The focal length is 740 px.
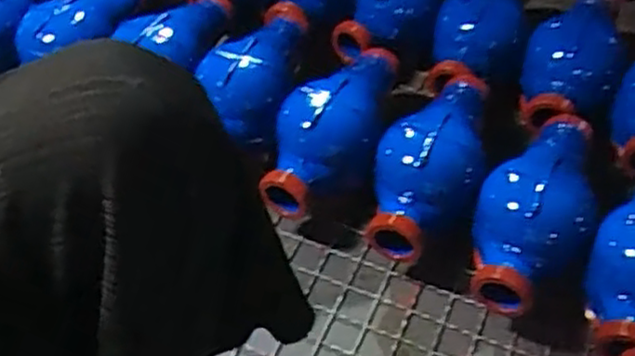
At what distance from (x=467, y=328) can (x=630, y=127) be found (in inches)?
14.93

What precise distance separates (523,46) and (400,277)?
0.43m

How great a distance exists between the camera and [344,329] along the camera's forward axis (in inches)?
30.30

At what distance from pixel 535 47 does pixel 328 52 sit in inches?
11.26

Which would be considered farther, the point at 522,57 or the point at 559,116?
the point at 522,57

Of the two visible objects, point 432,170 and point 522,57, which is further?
point 522,57

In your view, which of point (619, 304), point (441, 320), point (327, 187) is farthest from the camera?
point (327, 187)

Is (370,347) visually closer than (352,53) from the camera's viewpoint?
Yes

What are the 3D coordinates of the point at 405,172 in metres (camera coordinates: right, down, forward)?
(0.096, -0.006, 0.800)

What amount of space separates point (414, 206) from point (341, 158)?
11.7 centimetres

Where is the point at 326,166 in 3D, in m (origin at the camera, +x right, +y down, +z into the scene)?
(0.011, -0.013, 0.848)

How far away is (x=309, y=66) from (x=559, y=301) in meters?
0.51

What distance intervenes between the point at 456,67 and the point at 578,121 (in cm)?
16.3

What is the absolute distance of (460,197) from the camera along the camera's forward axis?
0.77 m

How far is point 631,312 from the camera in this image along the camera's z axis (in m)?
0.68

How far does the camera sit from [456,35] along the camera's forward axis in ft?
3.51

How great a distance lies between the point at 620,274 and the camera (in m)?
0.71

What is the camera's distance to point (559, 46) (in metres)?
1.02

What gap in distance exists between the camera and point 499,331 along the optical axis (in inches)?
30.21

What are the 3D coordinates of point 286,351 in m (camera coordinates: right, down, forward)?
(-0.030, 0.173, 0.737)

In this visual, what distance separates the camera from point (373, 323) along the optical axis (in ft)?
2.54

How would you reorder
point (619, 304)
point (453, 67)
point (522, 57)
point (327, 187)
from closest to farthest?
point (619, 304) → point (327, 187) → point (453, 67) → point (522, 57)

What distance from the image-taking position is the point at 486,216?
76.0cm
